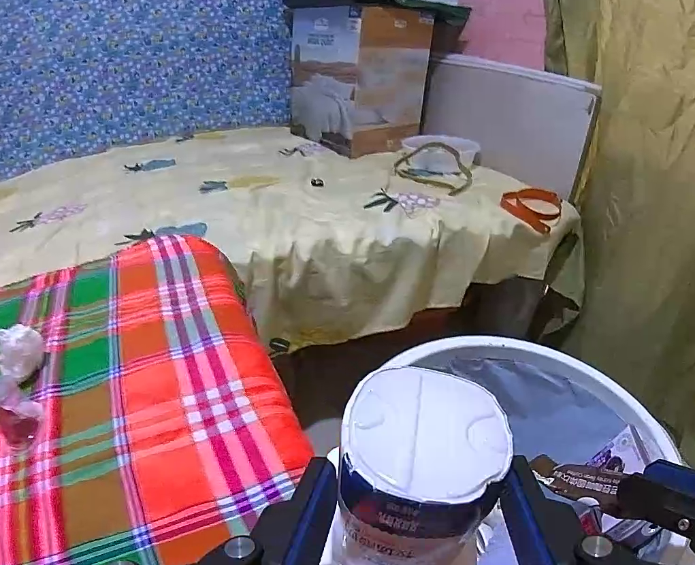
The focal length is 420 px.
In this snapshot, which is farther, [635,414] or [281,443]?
[635,414]

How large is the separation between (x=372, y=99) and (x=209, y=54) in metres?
0.604

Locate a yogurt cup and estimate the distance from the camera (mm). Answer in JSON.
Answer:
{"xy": [422, 473], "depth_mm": 89}

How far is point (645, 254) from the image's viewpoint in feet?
2.643

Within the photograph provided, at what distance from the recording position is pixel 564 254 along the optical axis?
100.4 centimetres

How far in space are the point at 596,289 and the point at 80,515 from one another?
1111mm

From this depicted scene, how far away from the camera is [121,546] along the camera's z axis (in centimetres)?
16.1

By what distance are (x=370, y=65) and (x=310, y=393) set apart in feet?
3.076

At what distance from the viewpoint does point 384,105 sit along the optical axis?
4.121 ft

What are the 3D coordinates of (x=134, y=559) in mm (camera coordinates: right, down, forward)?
(-115, 128, 156)

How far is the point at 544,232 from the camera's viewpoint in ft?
2.886

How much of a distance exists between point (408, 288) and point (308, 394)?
33.0cm

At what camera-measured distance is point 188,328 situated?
1.066ft

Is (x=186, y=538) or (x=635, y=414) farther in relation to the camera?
(x=635, y=414)

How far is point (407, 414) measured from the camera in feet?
0.340

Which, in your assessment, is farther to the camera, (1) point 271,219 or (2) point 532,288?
(2) point 532,288

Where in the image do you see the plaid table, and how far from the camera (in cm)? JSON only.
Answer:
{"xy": [105, 425], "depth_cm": 22.8}

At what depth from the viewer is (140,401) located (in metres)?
0.250

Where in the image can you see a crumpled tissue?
(20,350)

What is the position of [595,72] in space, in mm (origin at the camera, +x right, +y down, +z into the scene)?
(636, -622, 911)
